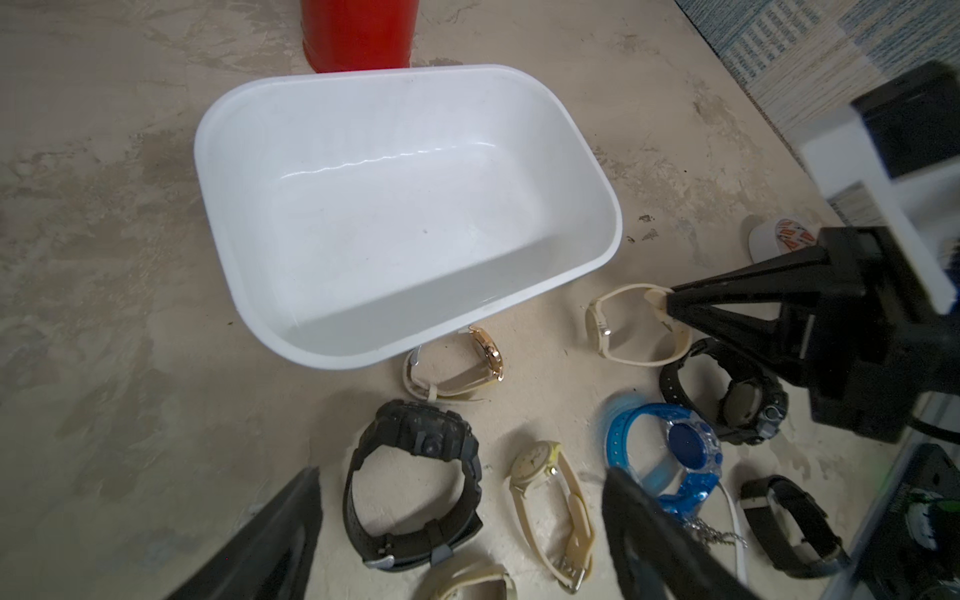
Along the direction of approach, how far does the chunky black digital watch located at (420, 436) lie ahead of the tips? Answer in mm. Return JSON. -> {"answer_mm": 52}
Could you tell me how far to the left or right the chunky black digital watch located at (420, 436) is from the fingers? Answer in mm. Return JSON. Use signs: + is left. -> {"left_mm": 21}
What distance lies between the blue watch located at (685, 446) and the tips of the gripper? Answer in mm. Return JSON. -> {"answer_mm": 221}
